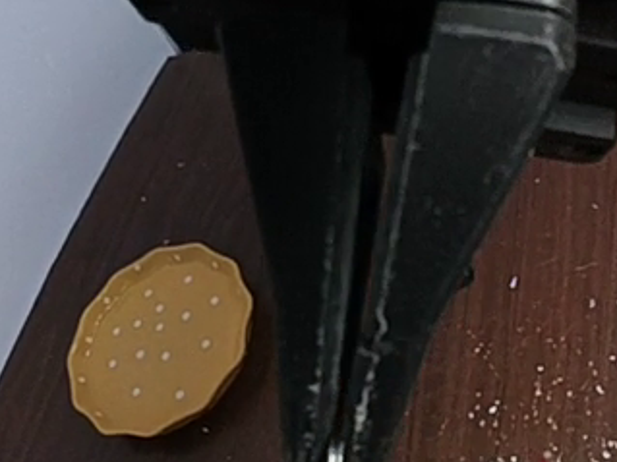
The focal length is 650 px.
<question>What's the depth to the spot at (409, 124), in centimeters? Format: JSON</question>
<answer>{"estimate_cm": 8.4}</answer>
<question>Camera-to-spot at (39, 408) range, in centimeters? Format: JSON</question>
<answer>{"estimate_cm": 59.8}</answer>
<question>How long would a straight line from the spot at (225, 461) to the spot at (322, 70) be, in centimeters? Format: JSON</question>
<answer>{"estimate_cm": 45.9}</answer>
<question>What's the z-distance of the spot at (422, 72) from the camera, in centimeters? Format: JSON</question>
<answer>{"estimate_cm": 8.2}</answer>
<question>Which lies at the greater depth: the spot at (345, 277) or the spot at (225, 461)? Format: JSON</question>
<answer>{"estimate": "spot at (225, 461)"}</answer>
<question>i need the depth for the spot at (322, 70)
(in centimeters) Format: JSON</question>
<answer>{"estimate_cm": 8.6}</answer>
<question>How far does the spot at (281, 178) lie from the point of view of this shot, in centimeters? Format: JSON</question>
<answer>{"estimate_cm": 9.0}</answer>
